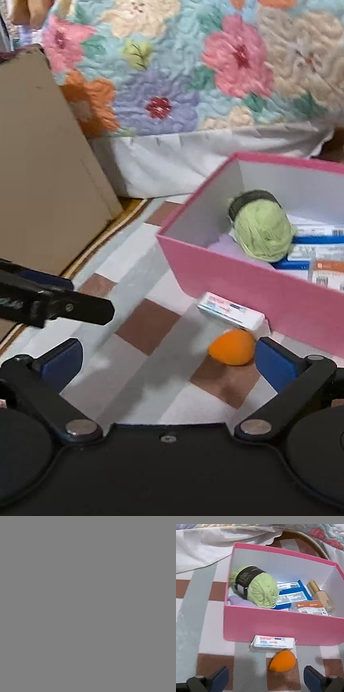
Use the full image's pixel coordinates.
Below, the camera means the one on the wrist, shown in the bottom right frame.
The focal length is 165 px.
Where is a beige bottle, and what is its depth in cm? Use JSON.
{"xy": [319, 595], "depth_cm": 41.7}
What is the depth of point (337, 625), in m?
0.30
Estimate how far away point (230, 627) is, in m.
0.28
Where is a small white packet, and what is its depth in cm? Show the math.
Pixel: (274, 643)
Edges: (251, 642), (294, 645)
Apparent size = sqrt((294 - 251)**2 + (645 - 642)**2) = 43 px
Physical size ~ 8.2 cm
Depth = focal length * physical size / apparent size = 165 * 8.2 / 43 = 31.5 cm
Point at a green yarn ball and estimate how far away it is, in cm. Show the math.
Pixel: (260, 587)
Edges: (248, 600), (263, 570)
Apparent size = sqrt((263 - 248)**2 + (600 - 570)**2) = 34 px
Physical size ~ 7.3 cm
Depth = focal length * physical size / apparent size = 165 * 7.3 / 34 = 35.4 cm
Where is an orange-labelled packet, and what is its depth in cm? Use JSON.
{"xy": [312, 604], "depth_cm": 38.9}
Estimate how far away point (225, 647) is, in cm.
31.9
